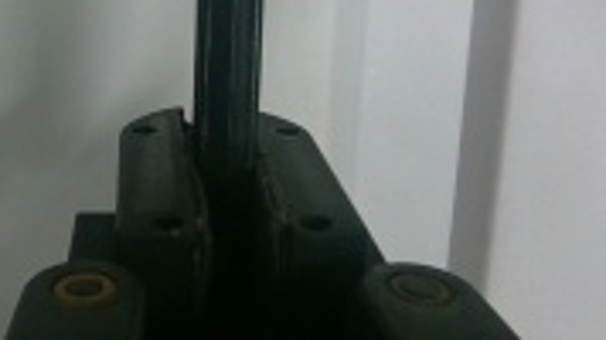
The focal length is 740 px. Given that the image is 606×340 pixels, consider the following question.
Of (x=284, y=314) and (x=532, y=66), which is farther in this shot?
(x=532, y=66)

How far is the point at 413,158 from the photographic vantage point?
0.14 m

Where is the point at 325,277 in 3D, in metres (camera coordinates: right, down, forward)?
(0.002, 0.011, 0.078)

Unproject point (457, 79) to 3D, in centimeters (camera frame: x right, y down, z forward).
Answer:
(2.7, -1.6, 14.3)

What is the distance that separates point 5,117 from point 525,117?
0.305ft

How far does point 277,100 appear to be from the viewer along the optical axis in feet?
0.44

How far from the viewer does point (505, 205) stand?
0.15 metres

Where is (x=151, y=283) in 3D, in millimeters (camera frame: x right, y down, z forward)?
(-16, 12, 76)

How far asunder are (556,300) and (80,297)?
11.0cm

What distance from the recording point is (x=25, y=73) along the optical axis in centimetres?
10.7

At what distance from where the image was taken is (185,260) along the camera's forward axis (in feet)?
0.25

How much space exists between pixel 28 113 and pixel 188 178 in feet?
0.12

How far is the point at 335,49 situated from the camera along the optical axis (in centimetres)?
13.5

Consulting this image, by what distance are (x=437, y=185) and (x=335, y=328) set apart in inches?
2.80

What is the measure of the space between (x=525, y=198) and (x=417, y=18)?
0.130 ft

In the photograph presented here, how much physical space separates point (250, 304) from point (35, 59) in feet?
0.17

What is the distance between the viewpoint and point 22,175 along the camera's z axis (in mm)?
112

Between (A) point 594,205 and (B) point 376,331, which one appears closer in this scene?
(B) point 376,331

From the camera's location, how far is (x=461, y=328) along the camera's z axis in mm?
73

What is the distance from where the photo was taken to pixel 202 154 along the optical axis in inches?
3.46

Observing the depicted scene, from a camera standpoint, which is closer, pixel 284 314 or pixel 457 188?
pixel 284 314
